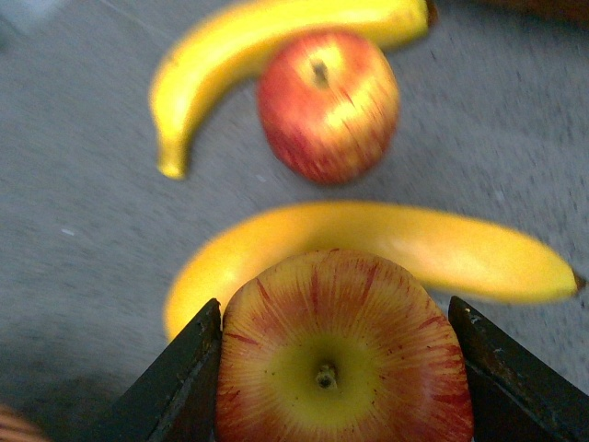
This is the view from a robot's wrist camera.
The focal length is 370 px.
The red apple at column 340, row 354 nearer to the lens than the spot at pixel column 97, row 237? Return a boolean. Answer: true
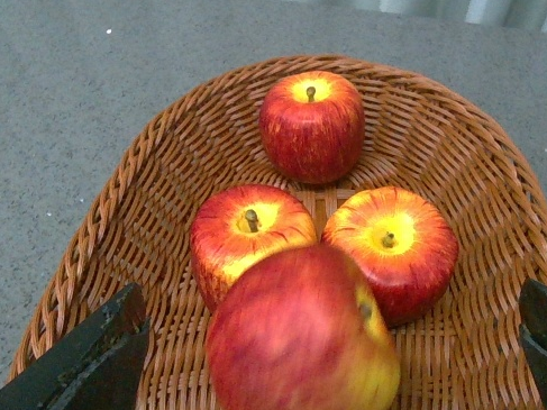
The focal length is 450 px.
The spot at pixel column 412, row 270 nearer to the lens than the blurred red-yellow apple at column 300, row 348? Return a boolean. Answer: false
